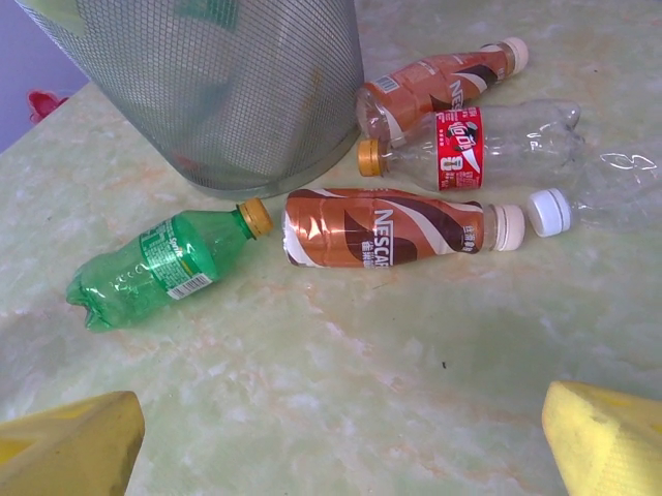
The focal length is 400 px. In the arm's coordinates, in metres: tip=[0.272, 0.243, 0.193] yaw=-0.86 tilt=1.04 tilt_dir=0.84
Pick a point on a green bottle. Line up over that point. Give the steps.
Green bottle: at (187, 252)
Where the gripper would land: (409, 473)
Gap right in the image ~ -0.138 m
Gap up in the image ~ 0.141 m
Image right, in the arm's axes = (cos(yaw), sin(yaw)) = (cos(-0.86), sin(-0.86)) = (0.652, -0.758)
Image up, in the arm's axes = (-sin(yaw), cos(yaw)) = (0.758, 0.652)
Move = gap right * image right + gap up * image up = -0.138 * (0.652, -0.758) + 0.141 * (0.758, 0.652) = (0.017, 0.197) m
New position = tip + move = (0.272, 0.243) + (0.017, 0.197) = (0.289, 0.440) m
Length of the move = sqrt(0.017**2 + 0.197**2) = 0.198 m
Lined up before moving (within 0.02 m)? 0.198 >= 0.02, so no
